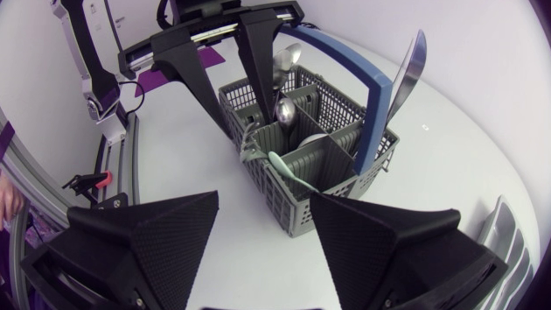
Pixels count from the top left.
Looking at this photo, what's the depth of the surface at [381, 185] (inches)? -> It's about 11.6 in away.
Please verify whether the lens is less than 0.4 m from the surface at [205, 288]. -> yes
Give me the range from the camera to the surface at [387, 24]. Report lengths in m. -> About 0.551 m.
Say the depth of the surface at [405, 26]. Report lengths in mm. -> It's 487 mm away.
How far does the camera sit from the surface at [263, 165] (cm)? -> Depth: 18.8 cm.
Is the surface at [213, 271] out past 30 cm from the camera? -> no
